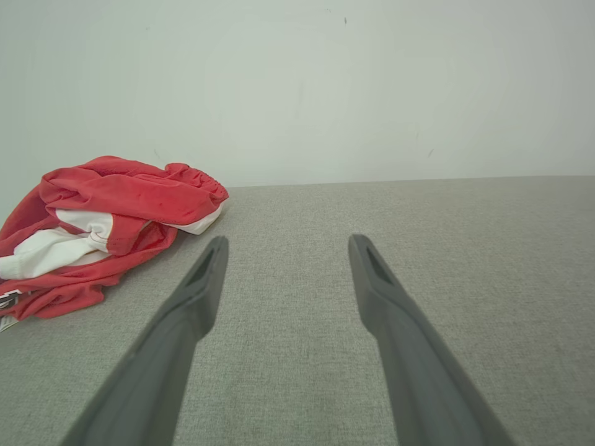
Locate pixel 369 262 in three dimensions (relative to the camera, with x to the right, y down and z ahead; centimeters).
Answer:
(2.3, 1.2, 9.5)

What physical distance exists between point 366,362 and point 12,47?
2.879 feet

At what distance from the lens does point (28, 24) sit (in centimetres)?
56.6

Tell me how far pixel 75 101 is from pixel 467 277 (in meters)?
0.795

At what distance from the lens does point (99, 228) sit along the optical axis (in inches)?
10.79

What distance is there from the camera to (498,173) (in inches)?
26.44

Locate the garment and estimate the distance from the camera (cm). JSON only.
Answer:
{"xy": [98, 205], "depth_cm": 27.4}

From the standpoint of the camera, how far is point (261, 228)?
1.209 feet

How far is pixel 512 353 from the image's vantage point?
8.36 inches

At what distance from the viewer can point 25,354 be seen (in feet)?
0.770

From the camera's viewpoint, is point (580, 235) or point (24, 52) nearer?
point (580, 235)

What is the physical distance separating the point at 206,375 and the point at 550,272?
31.0cm

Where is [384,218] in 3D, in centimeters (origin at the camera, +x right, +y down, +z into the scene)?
(10.5, -0.4, 36.8)

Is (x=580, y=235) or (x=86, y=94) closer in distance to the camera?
(x=580, y=235)

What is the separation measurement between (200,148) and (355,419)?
62.3cm

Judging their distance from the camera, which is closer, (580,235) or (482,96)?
(580,235)

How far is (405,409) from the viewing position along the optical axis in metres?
0.063

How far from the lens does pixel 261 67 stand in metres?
0.599
